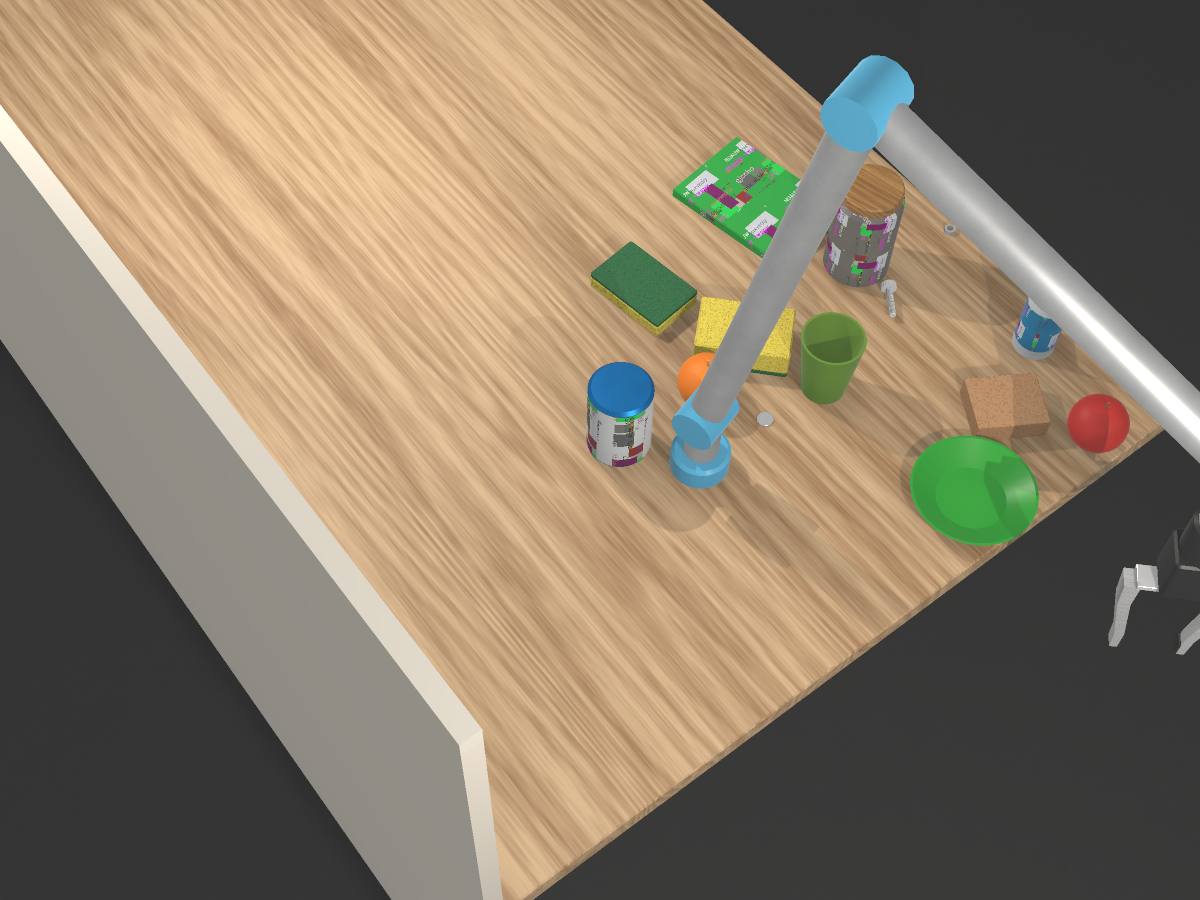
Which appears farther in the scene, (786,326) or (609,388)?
(786,326)

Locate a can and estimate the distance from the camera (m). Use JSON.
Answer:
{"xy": [620, 413], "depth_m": 1.727}

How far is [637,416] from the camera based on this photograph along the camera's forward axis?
173.5cm

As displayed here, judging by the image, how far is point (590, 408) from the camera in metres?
1.751

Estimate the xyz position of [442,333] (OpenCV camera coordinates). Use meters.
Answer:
(-0.189, -0.140, 1.917)

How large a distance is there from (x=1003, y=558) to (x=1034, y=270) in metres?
1.284

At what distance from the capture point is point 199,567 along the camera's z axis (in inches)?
76.63

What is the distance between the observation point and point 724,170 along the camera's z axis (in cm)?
204.7

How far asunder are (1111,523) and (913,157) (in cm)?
142.0

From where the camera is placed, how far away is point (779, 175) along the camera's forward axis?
2044 millimetres

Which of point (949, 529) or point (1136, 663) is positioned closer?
point (949, 529)

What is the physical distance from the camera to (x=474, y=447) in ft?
6.005

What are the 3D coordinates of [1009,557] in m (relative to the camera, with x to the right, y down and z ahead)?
(0.632, 0.166, 2.463)

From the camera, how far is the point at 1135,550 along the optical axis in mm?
2473

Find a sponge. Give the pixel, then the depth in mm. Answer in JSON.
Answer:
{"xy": [643, 288], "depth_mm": 1927}

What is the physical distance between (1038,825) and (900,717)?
9.43 inches

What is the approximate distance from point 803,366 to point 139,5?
108.4 cm

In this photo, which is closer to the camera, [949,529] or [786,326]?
[949,529]

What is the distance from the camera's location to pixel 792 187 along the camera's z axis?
2.033 meters
